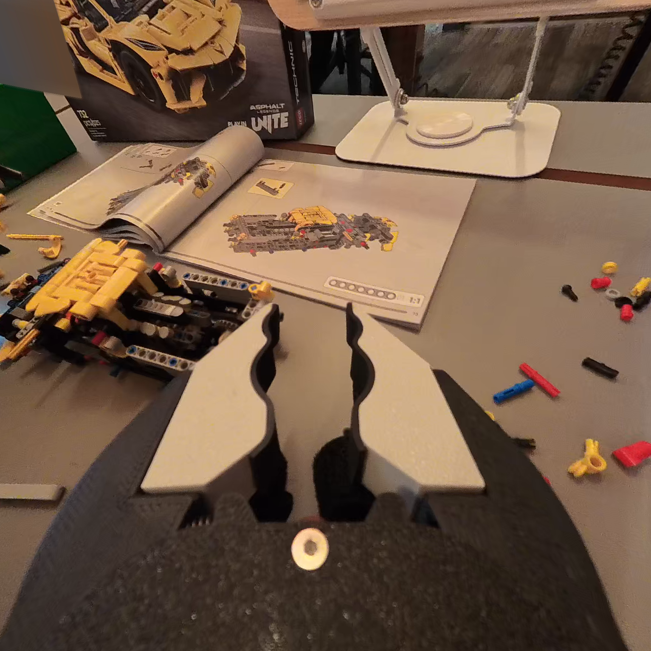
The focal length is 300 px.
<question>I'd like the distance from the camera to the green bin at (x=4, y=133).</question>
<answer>about 42.9 centimeters</answer>
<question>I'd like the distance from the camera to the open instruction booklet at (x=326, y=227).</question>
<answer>about 29.8 centimeters</answer>
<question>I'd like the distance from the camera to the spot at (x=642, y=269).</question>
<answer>about 22.4 centimeters</answer>
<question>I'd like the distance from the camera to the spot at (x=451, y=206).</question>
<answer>about 29.2 centimeters</answer>
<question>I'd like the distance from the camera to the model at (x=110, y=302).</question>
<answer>about 18.0 centimeters</answer>
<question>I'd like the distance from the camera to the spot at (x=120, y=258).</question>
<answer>about 20.1 centimeters</answer>
